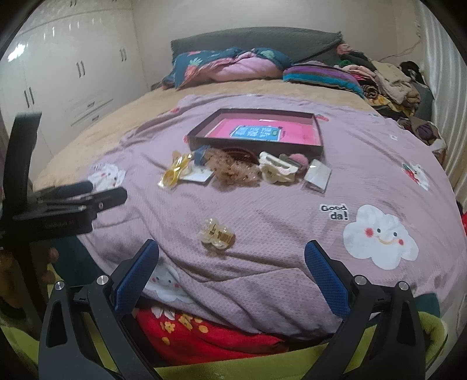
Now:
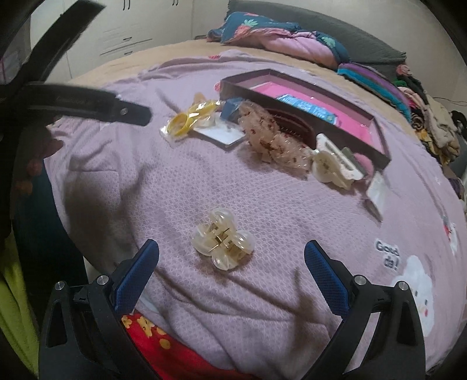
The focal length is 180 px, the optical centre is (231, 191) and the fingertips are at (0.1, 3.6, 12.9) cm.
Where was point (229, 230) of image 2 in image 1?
[216, 225]
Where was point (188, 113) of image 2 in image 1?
[173, 169]
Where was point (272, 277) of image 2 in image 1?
[250, 246]
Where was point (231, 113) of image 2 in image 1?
[200, 160]
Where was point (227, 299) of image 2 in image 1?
[228, 266]
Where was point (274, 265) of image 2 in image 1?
[249, 239]
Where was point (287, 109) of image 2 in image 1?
[235, 144]
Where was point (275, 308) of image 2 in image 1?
[259, 264]
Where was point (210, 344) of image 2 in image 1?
[231, 307]
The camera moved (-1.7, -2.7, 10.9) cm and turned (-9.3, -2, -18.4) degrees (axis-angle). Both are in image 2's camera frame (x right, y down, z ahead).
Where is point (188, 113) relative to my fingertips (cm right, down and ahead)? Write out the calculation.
Match in image 1: (173, 169)
Lens distortion: small
With the camera's turn undone = (173, 169) rotated by (9.3, 2, 18.4) degrees = (192, 122)
Shift in y = 122 − 113 = 9 px, too small to triangulate
Depth ≈ 21.0 cm
Right of the camera ≈ -5.6 cm
Down from the camera ≈ -10.0 cm
Offset = (right, down, depth) − fingertips = (-5.6, -10.0, 21.0) − (0.1, 3.6, 12.9) = (-5.7, -13.6, 8.1) cm
Would closing now pinch that exact spot? no
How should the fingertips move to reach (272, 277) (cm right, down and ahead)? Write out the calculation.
Match in image 1: (250, 246)
Lens distortion: too large to triangulate
Depth ≈ 12.4 cm
Right of the camera ≈ 3.1 cm
Down from the camera ≈ 6.5 cm
Offset = (right, down, depth) − fingertips = (3.1, 6.5, 12.4) − (0.1, 3.6, 12.9) = (3.0, 2.9, -0.5) cm
Would closing now pinch that exact spot? no
